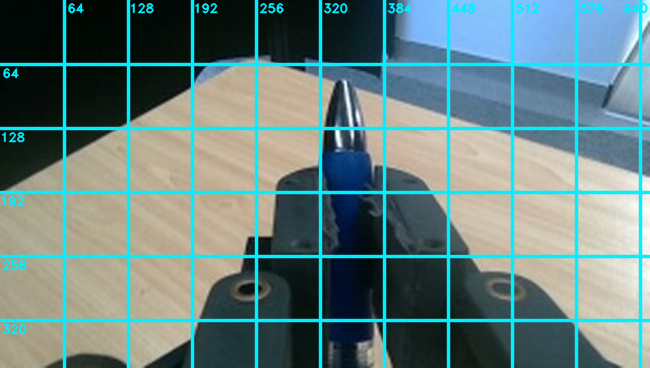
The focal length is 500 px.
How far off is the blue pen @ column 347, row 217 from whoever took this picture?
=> 10.2 centimeters
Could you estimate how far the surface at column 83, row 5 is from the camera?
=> 101.5 centimeters
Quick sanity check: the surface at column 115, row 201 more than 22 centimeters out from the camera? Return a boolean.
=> true
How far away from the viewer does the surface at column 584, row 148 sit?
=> 142.9 centimeters
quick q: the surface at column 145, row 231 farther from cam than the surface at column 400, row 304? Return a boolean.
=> true
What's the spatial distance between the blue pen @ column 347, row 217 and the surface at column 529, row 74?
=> 173.6 centimeters
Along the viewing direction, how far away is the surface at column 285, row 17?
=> 147.3 centimeters
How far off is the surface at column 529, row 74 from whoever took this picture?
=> 166.3 centimeters
